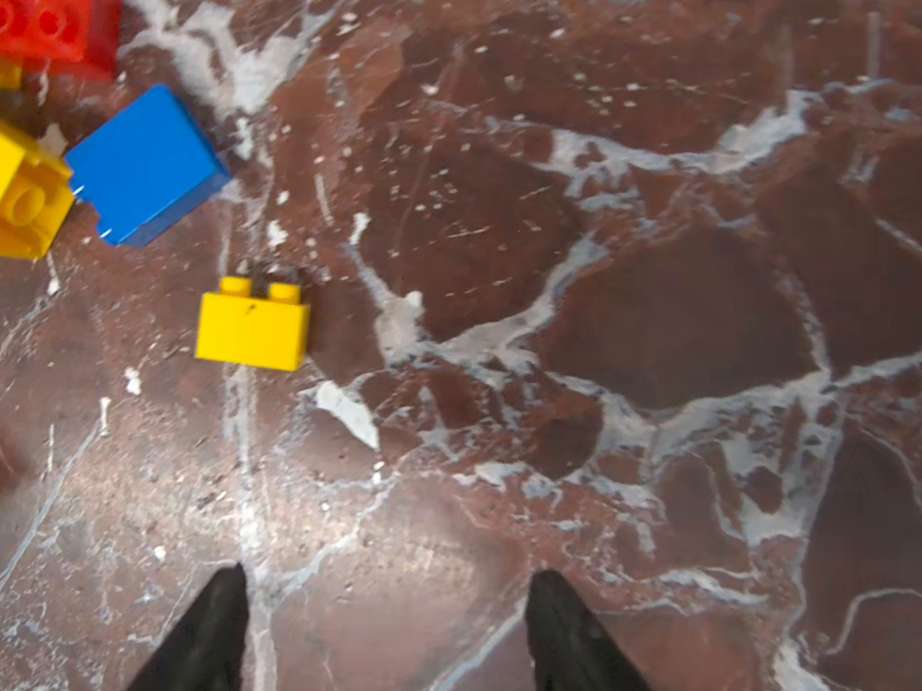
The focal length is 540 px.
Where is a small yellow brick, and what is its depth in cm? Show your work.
Pixel: (254, 327)
Edge pixels: (199, 315), (307, 330)
Apparent size = √((307 - 199)² + (330 - 315)²) = 109 px
Physical size ≈ 3.4 cm
Distance from the camera = focal length × physical size / apparent size = 540 × 3.4 / 109 = 16.8 cm
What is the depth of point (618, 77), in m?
0.180
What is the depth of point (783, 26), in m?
0.179
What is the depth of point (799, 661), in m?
0.179
